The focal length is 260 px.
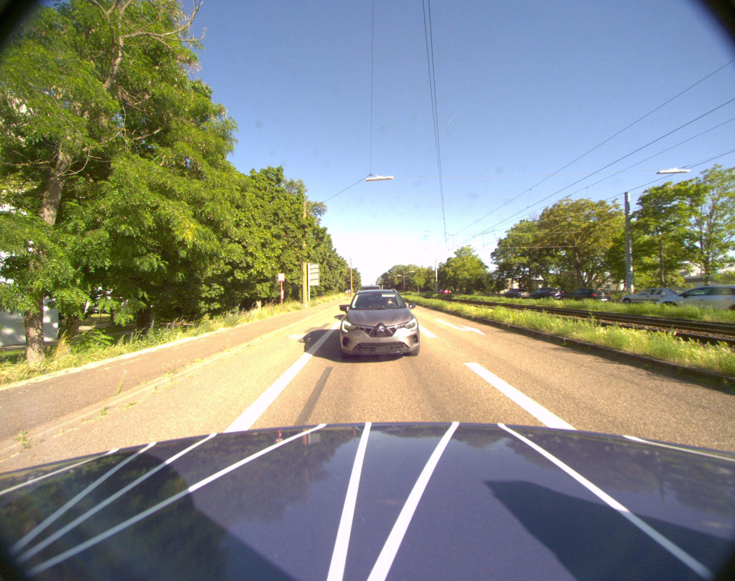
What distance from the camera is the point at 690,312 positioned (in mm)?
10589

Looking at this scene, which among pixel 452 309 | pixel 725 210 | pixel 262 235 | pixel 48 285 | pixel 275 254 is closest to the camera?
pixel 48 285

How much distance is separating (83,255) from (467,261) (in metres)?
71.5

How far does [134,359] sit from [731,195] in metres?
40.8

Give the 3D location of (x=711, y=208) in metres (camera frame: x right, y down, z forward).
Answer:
(31.96, -7.89, 24.06)

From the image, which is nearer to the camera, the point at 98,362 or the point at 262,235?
the point at 98,362

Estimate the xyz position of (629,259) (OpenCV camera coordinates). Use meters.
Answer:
(26.89, -3.49, 26.67)

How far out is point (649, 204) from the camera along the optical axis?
984 inches

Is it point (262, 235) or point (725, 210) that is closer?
point (262, 235)

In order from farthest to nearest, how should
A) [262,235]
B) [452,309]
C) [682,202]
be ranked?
[682,202], [452,309], [262,235]

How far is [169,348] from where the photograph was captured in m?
8.07

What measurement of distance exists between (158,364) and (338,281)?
41.3 meters

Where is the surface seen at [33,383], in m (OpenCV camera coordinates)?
(-6.48, 1.75, 4.98)

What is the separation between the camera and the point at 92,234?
6.43 m

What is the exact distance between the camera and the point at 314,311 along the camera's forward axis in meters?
21.8

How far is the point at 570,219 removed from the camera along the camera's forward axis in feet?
108

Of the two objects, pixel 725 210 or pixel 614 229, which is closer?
pixel 725 210

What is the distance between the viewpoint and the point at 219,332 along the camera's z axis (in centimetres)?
1127

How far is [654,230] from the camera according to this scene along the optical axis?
74.3 feet

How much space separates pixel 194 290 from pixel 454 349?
33.6 ft

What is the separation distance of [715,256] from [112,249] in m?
42.7

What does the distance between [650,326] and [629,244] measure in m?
24.5

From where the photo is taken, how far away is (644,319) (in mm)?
11874
